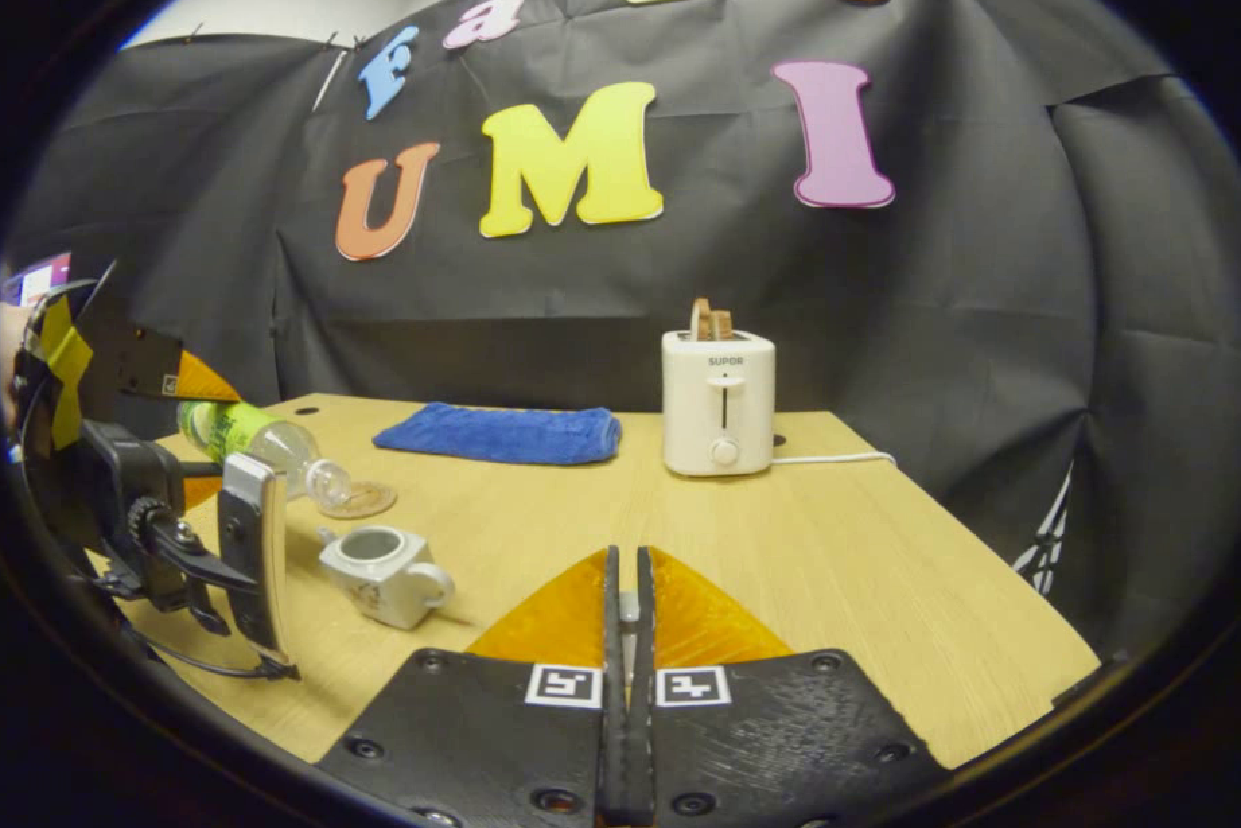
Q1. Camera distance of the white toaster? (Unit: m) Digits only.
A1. 0.438

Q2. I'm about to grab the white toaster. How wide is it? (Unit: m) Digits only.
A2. 0.120

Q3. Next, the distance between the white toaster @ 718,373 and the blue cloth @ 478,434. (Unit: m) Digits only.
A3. 0.352

